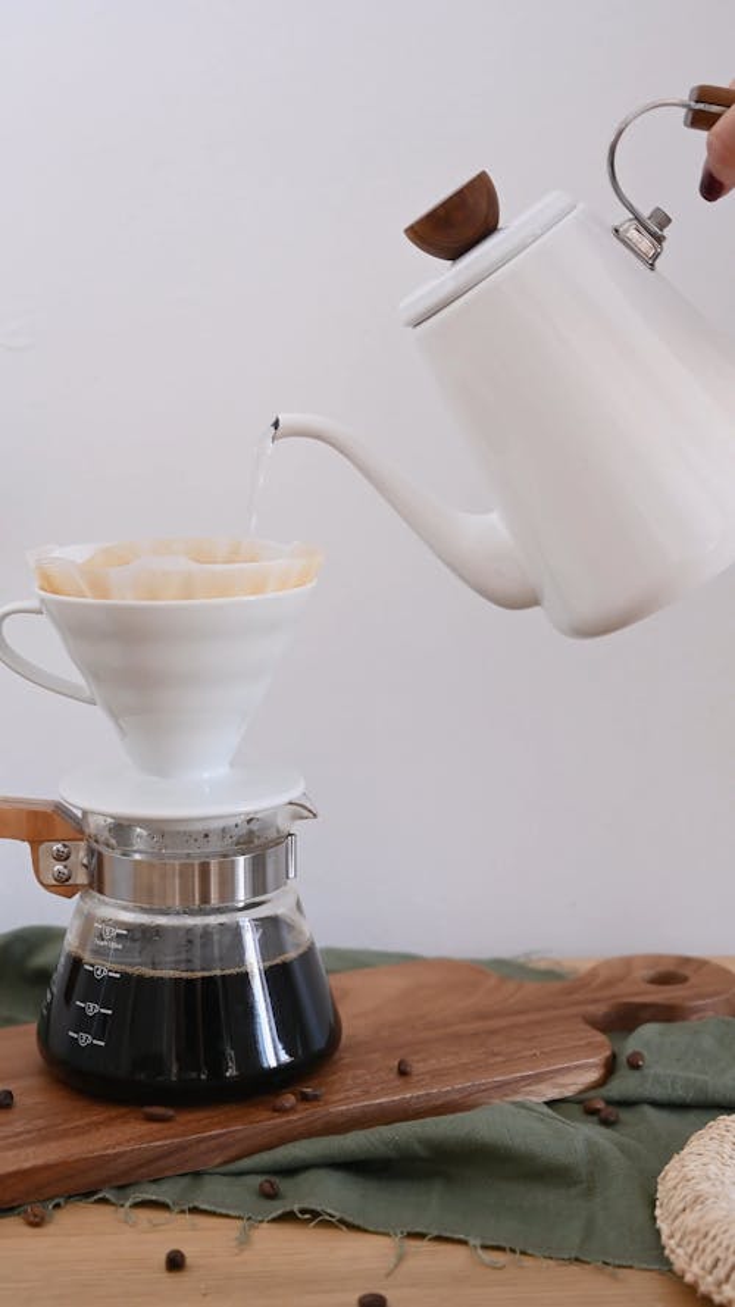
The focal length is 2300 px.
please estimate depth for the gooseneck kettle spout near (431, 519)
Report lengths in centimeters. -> 91.3cm
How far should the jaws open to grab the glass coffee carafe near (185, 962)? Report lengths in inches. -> 4.4in
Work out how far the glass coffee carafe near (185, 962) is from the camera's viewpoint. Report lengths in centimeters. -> 90.8cm
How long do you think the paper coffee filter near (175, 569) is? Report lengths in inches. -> 4.4in
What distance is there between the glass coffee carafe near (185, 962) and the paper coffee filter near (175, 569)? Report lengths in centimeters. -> 15.5cm
